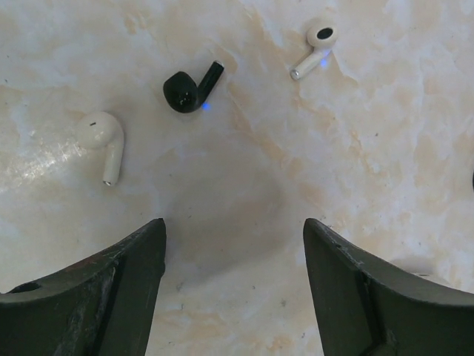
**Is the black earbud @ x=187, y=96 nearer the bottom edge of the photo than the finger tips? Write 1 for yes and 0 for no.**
0

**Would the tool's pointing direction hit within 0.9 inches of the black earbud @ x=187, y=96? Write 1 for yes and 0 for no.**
0

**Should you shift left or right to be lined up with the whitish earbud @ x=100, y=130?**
left

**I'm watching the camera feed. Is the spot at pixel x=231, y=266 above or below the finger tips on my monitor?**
below

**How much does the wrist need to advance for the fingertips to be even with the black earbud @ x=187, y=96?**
1.5 inches

